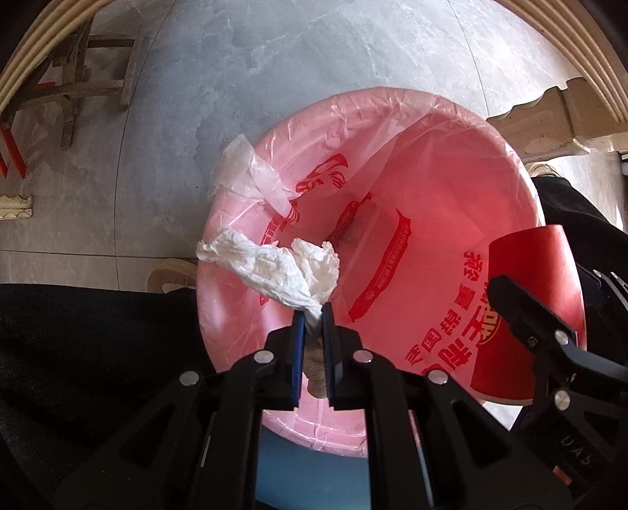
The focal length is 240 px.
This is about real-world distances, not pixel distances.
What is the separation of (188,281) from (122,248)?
7.61 inches

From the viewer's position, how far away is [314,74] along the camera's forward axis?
35.3cm

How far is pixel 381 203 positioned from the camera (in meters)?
0.330

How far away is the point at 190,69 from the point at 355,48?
0.334m

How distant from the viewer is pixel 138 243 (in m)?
0.371

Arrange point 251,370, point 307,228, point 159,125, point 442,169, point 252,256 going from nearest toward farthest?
1. point 251,370
2. point 252,256
3. point 442,169
4. point 307,228
5. point 159,125

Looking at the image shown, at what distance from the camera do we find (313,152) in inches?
5.40

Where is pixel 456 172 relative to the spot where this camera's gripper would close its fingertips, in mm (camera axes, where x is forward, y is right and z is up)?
(35, 116, 101)

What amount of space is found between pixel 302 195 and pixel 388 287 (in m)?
0.201

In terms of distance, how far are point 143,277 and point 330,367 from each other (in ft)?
1.484

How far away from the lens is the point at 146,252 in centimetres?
37.4

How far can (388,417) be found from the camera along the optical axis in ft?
0.166

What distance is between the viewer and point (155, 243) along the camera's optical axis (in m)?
0.373

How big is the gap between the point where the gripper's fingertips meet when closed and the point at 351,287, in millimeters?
258

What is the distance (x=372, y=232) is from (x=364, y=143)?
0.233m

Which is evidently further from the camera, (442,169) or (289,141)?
(442,169)

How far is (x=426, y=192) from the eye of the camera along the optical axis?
0.224 m

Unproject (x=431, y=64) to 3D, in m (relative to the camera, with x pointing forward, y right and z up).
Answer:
(0.358, 0.255, 0.409)

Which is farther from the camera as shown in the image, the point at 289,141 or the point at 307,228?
the point at 307,228

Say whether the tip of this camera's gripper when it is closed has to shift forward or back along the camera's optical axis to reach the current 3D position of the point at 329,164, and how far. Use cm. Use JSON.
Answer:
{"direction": "forward", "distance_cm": 5.7}

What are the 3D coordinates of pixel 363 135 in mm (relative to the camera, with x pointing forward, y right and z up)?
(139, 31, 75)

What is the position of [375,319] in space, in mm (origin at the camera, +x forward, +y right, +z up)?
(324, 87, -95)

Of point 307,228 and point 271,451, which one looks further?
point 307,228

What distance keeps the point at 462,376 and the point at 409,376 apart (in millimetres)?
157

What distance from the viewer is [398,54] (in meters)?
0.353

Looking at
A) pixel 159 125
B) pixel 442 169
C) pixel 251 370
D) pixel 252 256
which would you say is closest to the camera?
pixel 251 370

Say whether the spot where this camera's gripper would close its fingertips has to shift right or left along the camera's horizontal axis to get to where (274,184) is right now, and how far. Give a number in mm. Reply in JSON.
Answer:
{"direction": "left", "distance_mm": 20}
